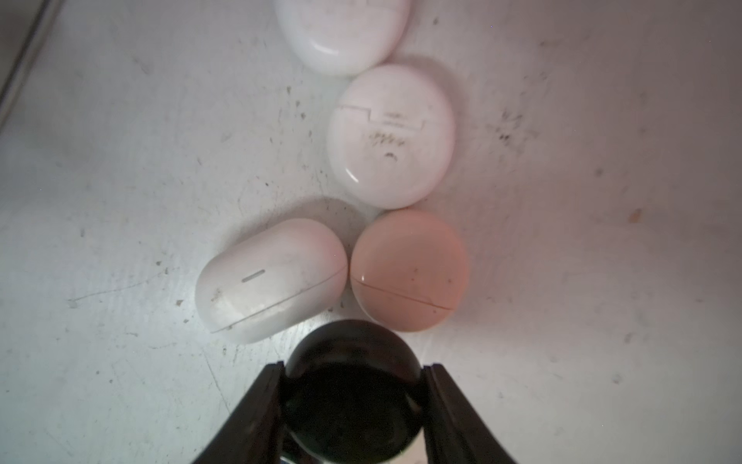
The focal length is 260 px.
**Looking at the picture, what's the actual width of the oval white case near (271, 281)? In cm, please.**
It's about 4 cm across.

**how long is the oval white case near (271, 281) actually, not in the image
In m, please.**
Probably 0.06 m.

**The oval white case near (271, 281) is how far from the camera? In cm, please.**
Roughly 10 cm.

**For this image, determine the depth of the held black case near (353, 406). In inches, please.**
The held black case near (353, 406) sits about 3 in away.

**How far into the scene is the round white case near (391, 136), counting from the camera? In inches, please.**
4 in, roughly.

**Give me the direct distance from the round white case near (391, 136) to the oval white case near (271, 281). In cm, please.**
Best guess: 7 cm.

